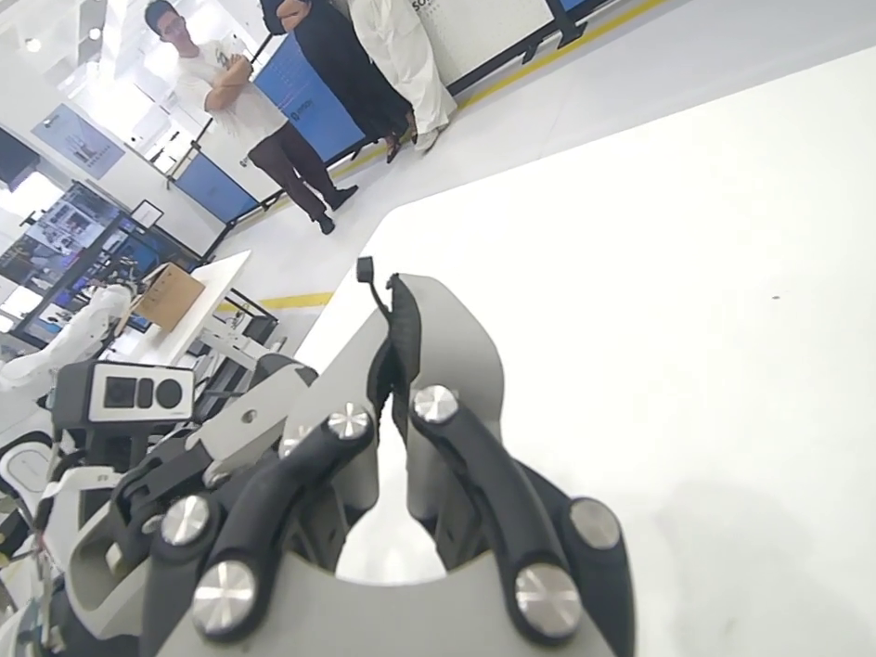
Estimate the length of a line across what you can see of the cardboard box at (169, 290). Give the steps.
Real span ≈ 22.2 cm
Edge pixels: (149, 320), (183, 271)
Apparent span = √((183 - 149)² + (320 - 271)²) = 60 px
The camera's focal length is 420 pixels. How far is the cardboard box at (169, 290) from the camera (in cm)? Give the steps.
Depth = focal length · real span / apparent span = 420 · 22.2 / 60 = 155.4 cm
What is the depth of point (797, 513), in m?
0.192
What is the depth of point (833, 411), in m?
0.203
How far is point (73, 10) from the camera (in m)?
4.096
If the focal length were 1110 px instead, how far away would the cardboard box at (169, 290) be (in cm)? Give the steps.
Depth = focal length · real span / apparent span = 1110 · 22.2 / 60 = 410.7 cm
